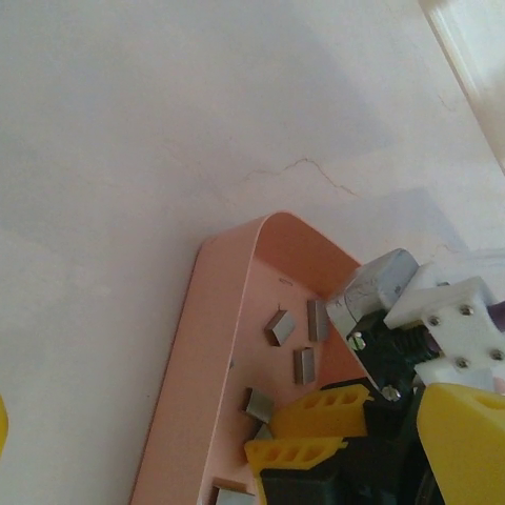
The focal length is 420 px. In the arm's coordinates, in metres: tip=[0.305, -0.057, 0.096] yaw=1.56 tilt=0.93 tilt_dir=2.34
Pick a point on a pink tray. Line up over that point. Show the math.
Pink tray: pixel (273, 262)
Spot straight below the gripper: (57, 371)
Gap right in the image ≈ 0.116 m
Gap up in the image ≈ 0.048 m
Image right, in the arm's axes = (cos(yaw), sin(yaw)) = (cos(1.56), sin(1.56)) = (0.011, 1.000)
Image up, in the arm's axes = (-sin(yaw), cos(yaw)) = (-1.000, 0.011)
Move = gap right × image right + gap up × image up = 0.116 × (0.011, 1.000) + 0.048 × (-1.000, 0.011) = (-0.047, 0.117) m
Goal = tip + move = (0.305, -0.057) + (-0.047, 0.117) = (0.258, 0.060) m
Length of the move = √((-0.047)² + 0.117²) = 0.126 m
Already lined up (within 0.02 m)? 0.126 ≥ 0.02, so no
